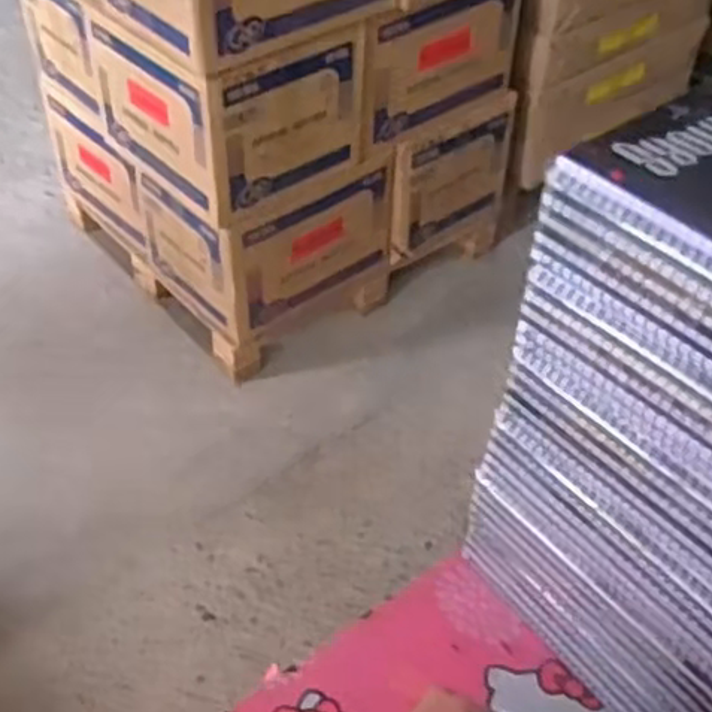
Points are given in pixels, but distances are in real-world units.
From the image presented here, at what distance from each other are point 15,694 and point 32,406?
2.245ft

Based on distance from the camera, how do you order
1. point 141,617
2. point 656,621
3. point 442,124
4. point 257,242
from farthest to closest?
point 442,124 → point 257,242 → point 141,617 → point 656,621

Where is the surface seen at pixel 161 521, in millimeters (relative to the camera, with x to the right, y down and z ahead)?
(-378, 323, 1837)

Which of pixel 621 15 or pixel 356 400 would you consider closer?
pixel 356 400

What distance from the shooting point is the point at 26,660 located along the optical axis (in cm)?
163.1

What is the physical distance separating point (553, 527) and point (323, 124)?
137.3cm

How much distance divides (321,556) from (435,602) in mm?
1116

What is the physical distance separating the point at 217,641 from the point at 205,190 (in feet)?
2.638

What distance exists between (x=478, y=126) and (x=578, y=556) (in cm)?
173.9

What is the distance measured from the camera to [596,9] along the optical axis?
2.271 metres

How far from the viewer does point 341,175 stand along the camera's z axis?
1.952 meters

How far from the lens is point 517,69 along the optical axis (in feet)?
7.284

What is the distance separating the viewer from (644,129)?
0.490 m

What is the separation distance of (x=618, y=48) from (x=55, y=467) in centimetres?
161.2

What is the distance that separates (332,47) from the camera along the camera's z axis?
68.90 inches

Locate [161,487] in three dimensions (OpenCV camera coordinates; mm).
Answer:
(-393, 266, 1909)

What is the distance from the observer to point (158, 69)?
1.705 meters

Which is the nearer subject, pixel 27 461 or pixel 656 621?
pixel 656 621

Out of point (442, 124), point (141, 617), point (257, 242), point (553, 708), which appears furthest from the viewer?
point (442, 124)

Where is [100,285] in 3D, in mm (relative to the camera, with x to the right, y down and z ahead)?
(-587, -161, 2168)

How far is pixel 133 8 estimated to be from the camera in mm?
1687

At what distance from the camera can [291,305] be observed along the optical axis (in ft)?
6.765
